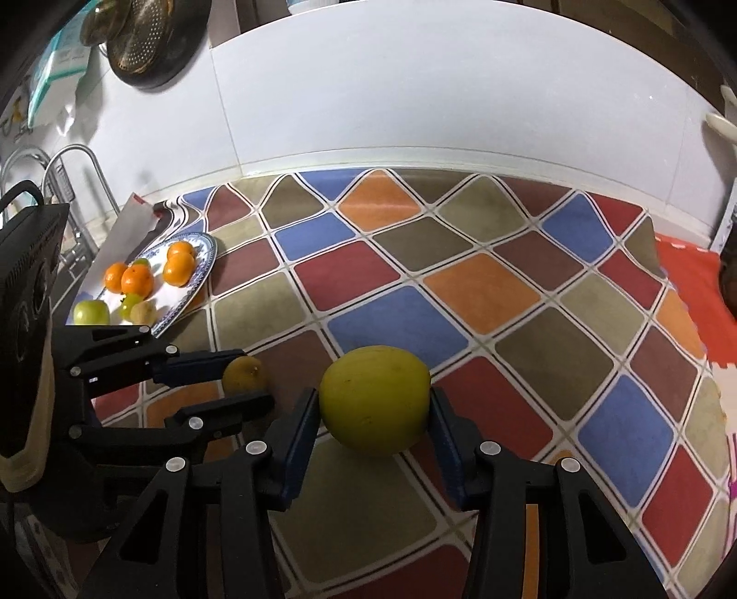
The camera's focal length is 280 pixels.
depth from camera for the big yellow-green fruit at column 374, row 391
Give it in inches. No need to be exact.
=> 4in
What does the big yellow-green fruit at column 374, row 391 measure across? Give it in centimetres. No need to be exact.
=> 4cm
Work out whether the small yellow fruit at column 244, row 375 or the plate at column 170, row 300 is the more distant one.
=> the plate
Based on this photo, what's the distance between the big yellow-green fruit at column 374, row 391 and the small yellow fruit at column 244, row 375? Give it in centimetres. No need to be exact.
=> 8cm
